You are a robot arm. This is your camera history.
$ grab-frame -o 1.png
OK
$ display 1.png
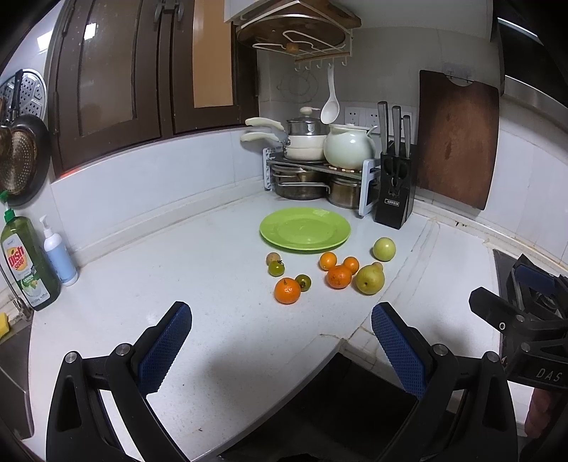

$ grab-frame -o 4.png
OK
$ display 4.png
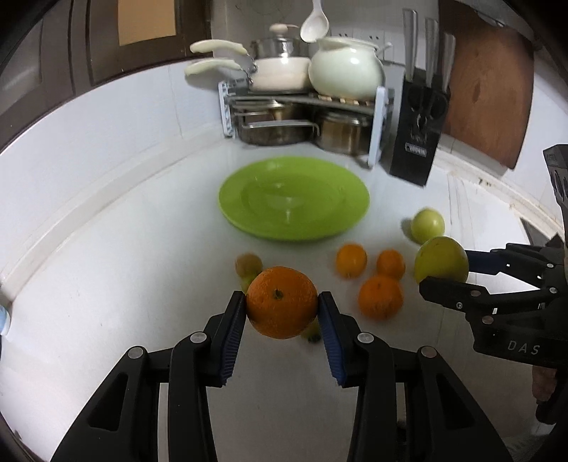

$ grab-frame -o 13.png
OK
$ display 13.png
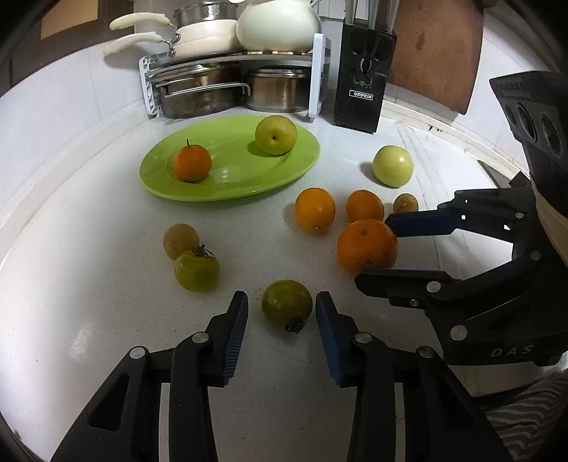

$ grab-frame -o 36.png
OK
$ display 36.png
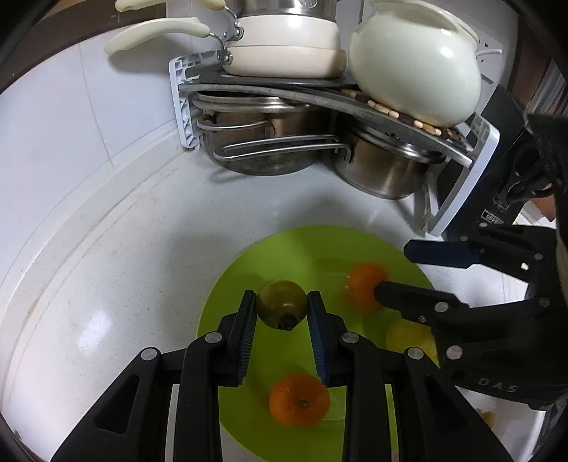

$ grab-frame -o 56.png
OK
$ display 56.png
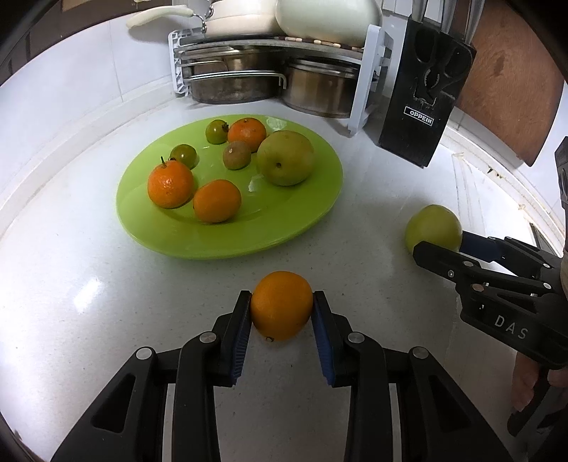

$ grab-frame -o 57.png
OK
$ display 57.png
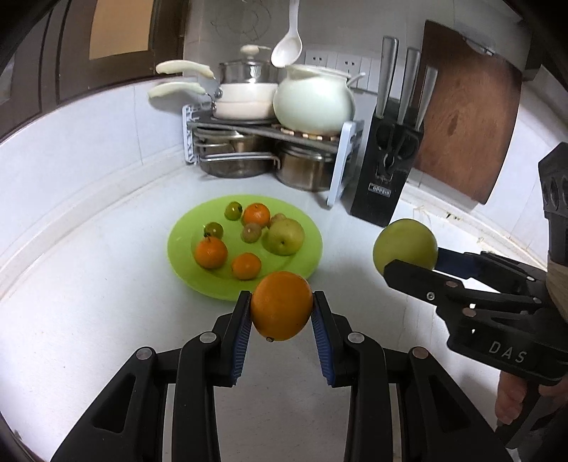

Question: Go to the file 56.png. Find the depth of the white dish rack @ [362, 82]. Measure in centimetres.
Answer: roughly 19.8 centimetres

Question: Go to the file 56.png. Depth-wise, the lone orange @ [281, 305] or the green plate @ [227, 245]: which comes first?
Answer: the lone orange

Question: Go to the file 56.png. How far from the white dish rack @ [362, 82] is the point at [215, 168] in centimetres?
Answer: roughly 20.2 centimetres

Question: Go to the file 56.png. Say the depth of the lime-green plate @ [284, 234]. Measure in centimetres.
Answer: roughly 14.3 centimetres

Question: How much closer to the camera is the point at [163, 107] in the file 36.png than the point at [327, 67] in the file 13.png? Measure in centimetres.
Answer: 8.1 centimetres

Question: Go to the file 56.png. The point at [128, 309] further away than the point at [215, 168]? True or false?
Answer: false

